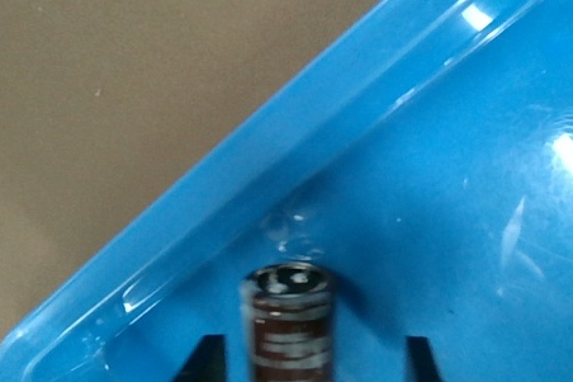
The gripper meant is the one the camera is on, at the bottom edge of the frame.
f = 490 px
Alignment to the capacitor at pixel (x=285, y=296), two components please: lateral and vertical. Answer: 0.7 cm left / 3.2 cm up
Estimate depth: the capacitor. Answer: 14.6 cm
